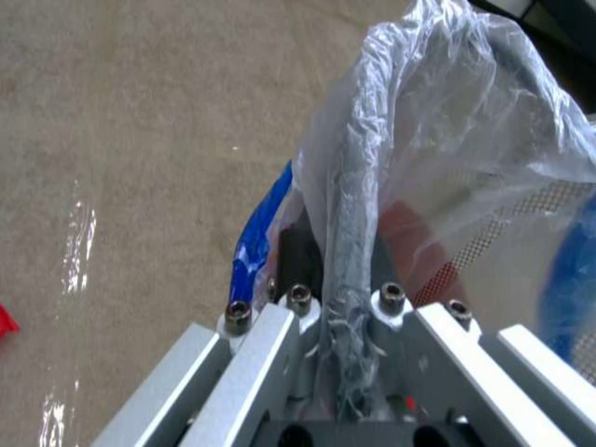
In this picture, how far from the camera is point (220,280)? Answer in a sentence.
Point (220,280) has a depth from the camera of 53.0 cm.
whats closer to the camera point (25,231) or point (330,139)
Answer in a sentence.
Comparing point (25,231) with point (330,139), the nearer to the camera is point (330,139).
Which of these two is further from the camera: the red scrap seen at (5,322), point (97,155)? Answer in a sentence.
Checking the red scrap seen at (5,322) against point (97,155), the farther from the camera turns out to be point (97,155).
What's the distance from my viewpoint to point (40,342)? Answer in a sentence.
In this image, the depth of point (40,342) is roughly 39.7 cm.
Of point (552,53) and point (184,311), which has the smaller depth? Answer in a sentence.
In this photo, of point (552,53) and point (184,311), the one closer to the camera is point (184,311).
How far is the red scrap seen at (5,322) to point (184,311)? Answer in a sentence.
The red scrap seen at (5,322) and point (184,311) are 21.9 cm apart.
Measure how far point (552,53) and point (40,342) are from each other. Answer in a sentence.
The direct distance between point (552,53) and point (40,342) works out to 313.4 cm.
